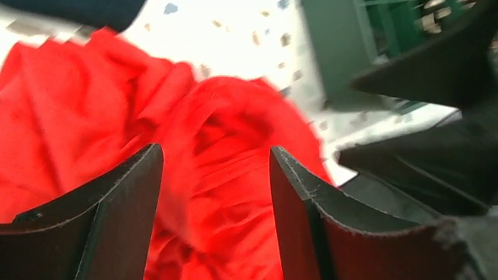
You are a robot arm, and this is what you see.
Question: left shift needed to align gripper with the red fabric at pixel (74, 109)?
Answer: yep

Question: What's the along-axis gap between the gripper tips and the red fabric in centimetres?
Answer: 4.9 cm ahead.

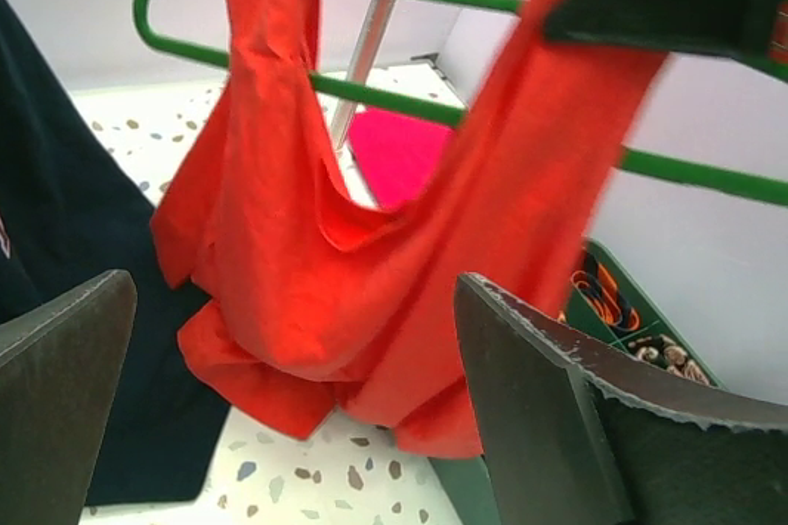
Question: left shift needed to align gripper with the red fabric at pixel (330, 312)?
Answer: nope

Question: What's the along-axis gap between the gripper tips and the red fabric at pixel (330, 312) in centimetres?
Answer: 11.1 cm ahead.

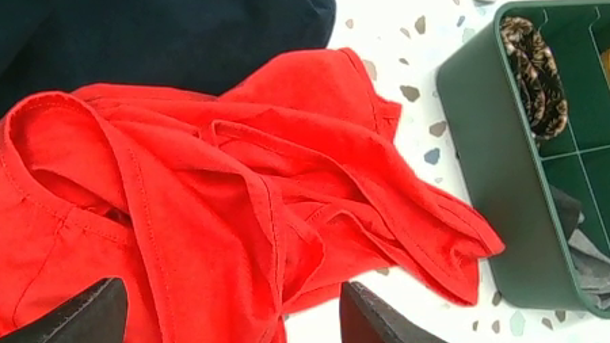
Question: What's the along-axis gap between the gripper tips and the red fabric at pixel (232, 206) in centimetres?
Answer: 10.4 cm ahead.

